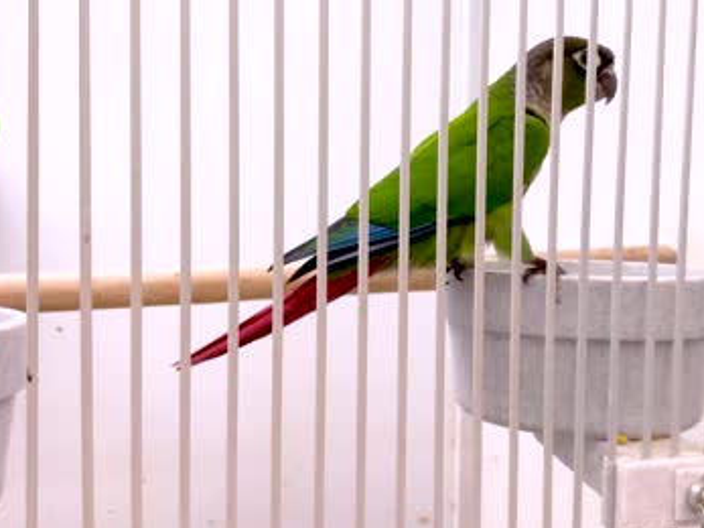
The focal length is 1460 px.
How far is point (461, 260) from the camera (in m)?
0.702
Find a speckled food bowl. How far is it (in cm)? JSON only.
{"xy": [595, 346], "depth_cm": 62.4}
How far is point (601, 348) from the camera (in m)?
0.625
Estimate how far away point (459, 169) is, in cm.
66.1
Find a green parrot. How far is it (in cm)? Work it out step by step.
Position in the image: (455, 191)
Endpoints: (191, 362), (613, 57)
Size in pixels = √((613 - 191)² + (362 - 57)²) = 521 px
True size ≈ 24.0 cm
Distance = focal length × true size / size in pixels = 1460 × 24.0 / 521 = 67.3 cm
